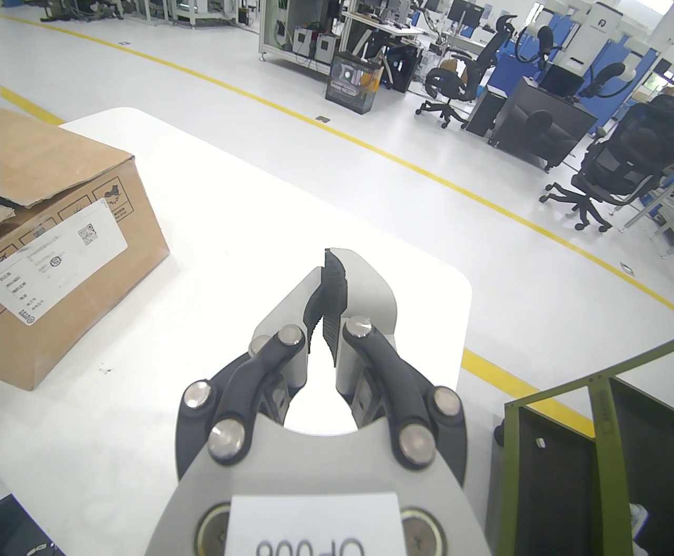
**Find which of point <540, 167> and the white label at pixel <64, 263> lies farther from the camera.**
Point <540, 167>, I'd say.

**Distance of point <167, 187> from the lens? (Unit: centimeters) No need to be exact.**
About 49 centimeters.

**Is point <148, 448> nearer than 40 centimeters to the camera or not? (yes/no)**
yes

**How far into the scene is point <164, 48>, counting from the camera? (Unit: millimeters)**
It's 2797 millimeters away.

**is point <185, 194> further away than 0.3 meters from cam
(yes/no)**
yes

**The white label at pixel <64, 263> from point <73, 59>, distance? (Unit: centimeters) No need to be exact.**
Just about 374 centimeters.

